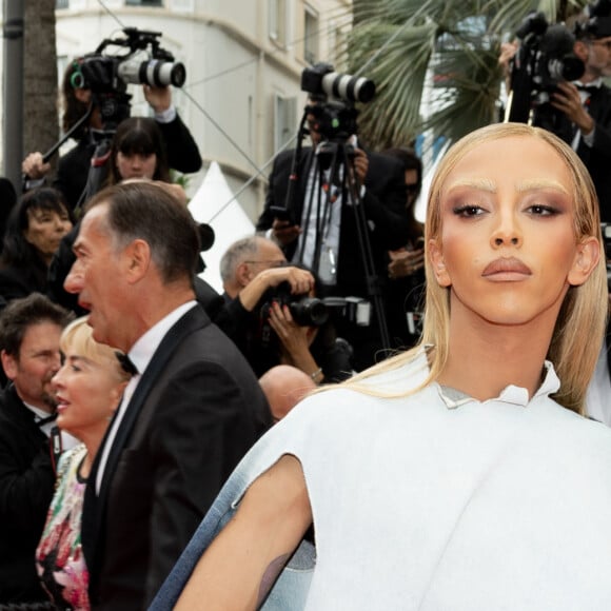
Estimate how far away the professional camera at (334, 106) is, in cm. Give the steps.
Edge pixels: (330, 65), (330, 139)
True span ≈ 30.1 cm
Apparent span = 139 - 65 = 74 px
Focal length ≈ 1420 px
Depth = focal length × true span / apparent span = 1420 × 30.1 / 74 = 577.6 cm
